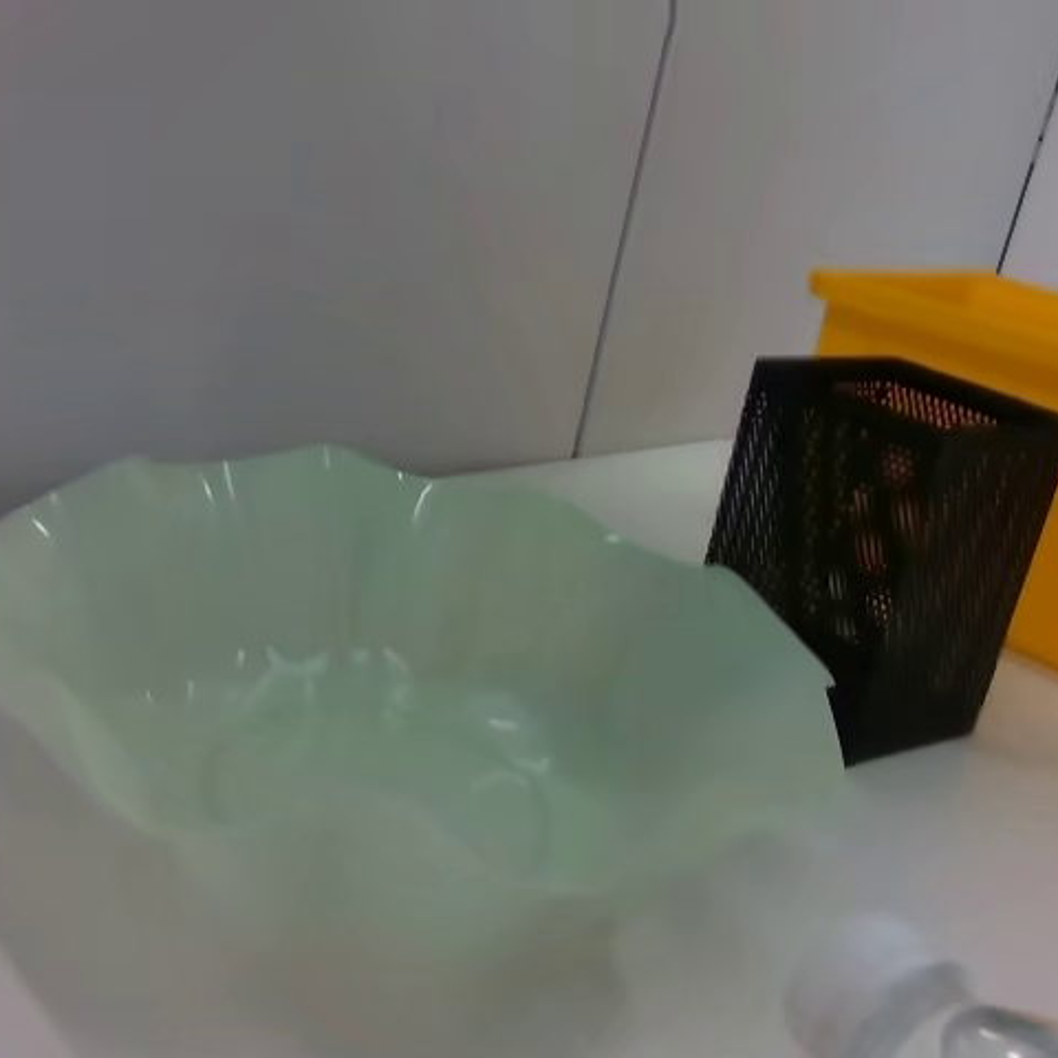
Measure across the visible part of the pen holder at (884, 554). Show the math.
Real size ≈ 9.8 cm
Opposite edges: (717, 509), (1014, 608)
Size in the image = √((1014 - 717)² + (608 - 509)²) = 313 px
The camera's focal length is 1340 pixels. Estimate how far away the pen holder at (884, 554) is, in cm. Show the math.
Distance = focal length × real size / size in the image = 1340 × 9.8 / 313 = 42.0 cm
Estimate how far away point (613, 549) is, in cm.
42.3
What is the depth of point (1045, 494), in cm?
42.1
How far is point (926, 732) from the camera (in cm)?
43.9
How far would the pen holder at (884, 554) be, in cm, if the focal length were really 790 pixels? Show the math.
Distance = focal length × real size / size in the image = 790 × 9.8 / 313 = 24.7 cm
